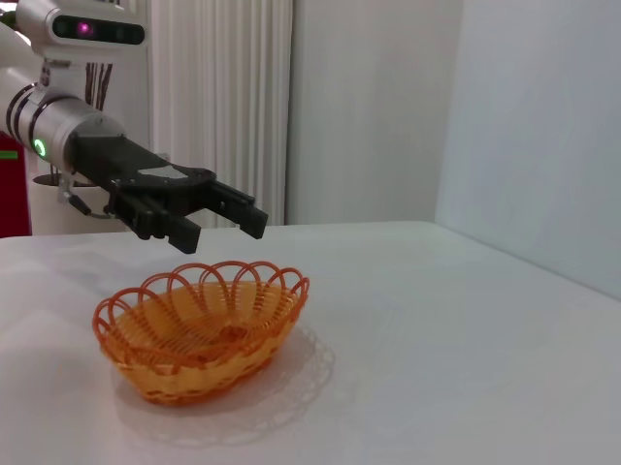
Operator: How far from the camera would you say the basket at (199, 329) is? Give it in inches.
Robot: 17.3 in
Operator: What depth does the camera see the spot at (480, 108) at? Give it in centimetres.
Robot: 82.9 cm
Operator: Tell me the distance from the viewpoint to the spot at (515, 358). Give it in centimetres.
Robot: 47.1 cm
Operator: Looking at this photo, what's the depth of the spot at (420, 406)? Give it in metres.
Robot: 0.392 m
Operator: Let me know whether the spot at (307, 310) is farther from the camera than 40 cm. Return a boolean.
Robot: True
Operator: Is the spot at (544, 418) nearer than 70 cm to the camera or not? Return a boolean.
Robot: True
